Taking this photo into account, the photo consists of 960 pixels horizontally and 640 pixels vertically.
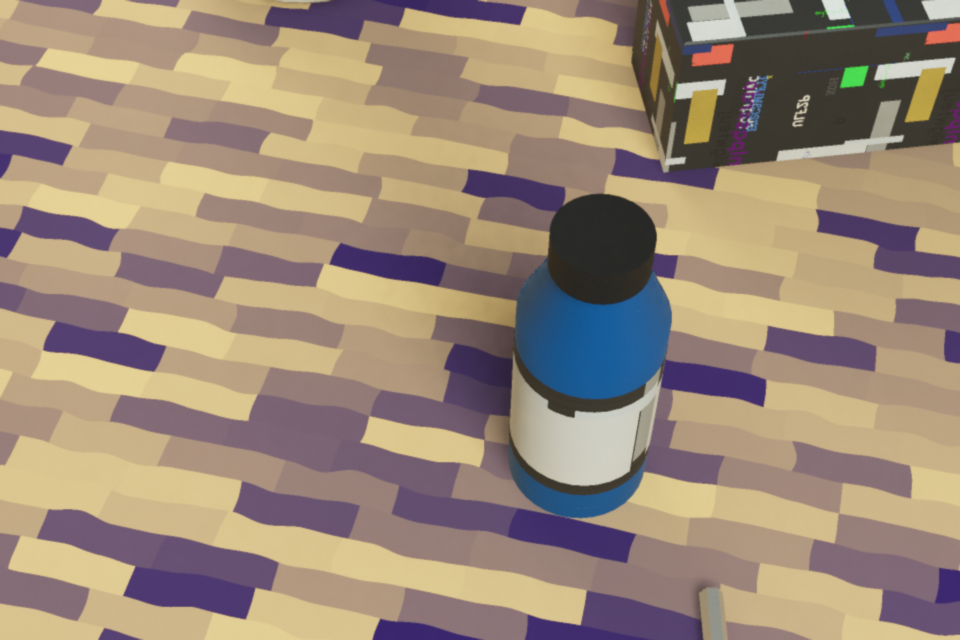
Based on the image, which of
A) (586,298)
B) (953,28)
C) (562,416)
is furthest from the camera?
(953,28)

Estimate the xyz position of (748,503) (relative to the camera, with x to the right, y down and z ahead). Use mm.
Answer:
(90, 61, 513)

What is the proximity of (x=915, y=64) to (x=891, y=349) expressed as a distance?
0.358 feet

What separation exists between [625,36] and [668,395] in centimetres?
18.3

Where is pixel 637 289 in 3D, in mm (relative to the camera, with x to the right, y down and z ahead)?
(44, -9, 431)

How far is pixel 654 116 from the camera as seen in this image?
1.992 ft

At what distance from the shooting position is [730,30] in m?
0.553

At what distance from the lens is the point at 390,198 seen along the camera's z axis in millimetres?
593

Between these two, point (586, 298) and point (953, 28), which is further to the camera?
point (953, 28)

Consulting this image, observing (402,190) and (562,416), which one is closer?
(562,416)

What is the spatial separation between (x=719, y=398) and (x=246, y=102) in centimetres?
22.9

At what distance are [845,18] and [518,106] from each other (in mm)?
136

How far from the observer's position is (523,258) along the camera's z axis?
0.576 m

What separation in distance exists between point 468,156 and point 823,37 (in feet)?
0.470

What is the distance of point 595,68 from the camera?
2.092 feet

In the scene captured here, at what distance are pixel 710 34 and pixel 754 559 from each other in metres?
0.187

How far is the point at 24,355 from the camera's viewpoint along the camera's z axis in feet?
1.791

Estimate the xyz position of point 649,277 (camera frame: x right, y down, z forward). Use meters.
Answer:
(0.048, -0.012, 0.435)

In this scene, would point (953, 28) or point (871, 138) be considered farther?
point (871, 138)

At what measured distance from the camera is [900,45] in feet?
1.853

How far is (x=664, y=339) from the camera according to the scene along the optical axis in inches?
17.74

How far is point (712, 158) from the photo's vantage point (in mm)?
599

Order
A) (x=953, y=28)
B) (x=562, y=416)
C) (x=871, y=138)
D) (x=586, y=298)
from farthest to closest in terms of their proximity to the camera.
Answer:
1. (x=871, y=138)
2. (x=953, y=28)
3. (x=562, y=416)
4. (x=586, y=298)
